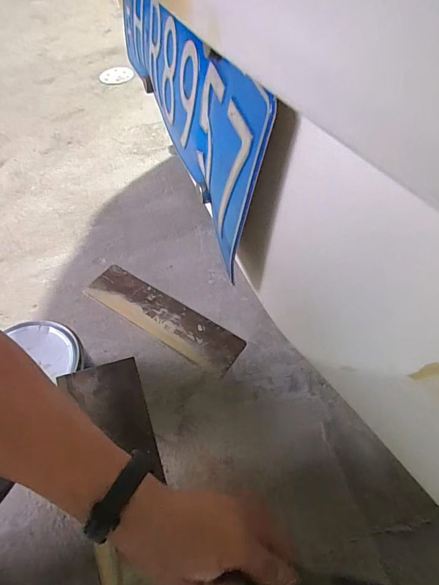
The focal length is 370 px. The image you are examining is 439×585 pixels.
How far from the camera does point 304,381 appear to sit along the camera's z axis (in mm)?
629

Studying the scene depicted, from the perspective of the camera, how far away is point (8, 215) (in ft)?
2.88

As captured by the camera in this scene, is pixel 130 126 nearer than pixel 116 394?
No

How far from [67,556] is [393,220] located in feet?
1.86

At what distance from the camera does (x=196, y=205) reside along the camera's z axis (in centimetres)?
87.9

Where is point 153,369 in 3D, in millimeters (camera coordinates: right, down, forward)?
(-116, 136, 646)

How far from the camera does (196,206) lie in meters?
0.88

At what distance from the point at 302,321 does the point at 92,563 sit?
0.45m

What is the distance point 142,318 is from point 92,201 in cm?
37.6

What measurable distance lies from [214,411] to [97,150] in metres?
0.82

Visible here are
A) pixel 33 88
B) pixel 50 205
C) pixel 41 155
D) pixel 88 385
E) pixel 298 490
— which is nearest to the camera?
pixel 88 385

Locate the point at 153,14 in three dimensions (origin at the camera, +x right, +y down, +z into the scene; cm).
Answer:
(-6.6, -27.5, 37.5)

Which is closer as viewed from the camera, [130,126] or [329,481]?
[329,481]

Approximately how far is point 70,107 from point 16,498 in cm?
108.1

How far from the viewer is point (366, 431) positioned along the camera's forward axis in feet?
1.87

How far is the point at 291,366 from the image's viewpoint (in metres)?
0.64

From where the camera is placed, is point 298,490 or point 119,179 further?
point 119,179

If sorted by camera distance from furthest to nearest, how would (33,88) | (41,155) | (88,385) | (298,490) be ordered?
(33,88)
(41,155)
(298,490)
(88,385)

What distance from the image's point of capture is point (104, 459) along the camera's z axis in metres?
0.27

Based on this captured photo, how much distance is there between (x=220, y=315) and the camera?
711 millimetres

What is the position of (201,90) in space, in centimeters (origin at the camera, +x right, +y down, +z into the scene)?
(-1.4, -15.7, 29.2)

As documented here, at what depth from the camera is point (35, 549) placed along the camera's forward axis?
492 millimetres

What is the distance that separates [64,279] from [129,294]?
0.468 ft
